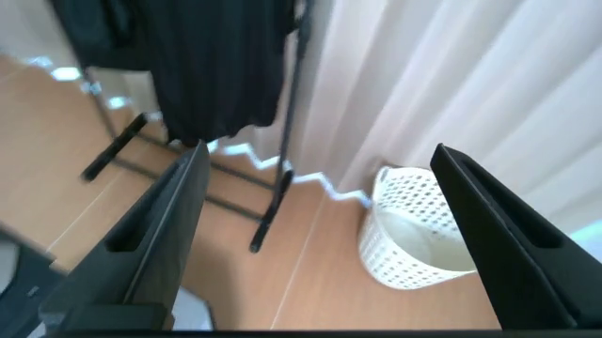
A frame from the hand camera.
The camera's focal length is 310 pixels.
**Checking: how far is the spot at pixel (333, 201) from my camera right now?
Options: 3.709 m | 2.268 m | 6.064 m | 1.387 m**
1.387 m

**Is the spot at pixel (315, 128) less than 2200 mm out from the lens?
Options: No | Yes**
Yes

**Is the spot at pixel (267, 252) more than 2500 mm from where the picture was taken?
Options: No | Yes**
No

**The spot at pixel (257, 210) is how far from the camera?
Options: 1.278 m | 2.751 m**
1.278 m

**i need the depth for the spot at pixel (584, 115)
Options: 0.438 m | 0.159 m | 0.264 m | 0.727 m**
0.727 m

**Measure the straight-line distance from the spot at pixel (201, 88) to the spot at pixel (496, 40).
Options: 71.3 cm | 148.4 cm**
71.3 cm

